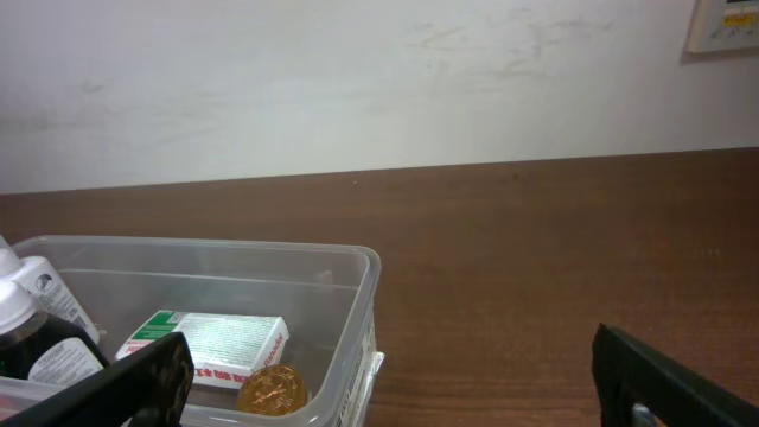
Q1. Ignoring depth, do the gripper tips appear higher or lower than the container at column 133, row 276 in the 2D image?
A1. Lower.

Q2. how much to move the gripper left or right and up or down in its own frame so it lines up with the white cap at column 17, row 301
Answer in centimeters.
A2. Left by 22.9 centimeters / down by 8.1 centimeters.

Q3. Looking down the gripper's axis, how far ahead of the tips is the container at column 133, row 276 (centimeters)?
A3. 20.5 centimeters.

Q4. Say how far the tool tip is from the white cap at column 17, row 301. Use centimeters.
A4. 27.2 centimeters.

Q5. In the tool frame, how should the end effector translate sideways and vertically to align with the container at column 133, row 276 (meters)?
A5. Left by 0.212 meters / down by 0.118 meters.

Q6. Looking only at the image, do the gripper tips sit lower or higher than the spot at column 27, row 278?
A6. Lower.

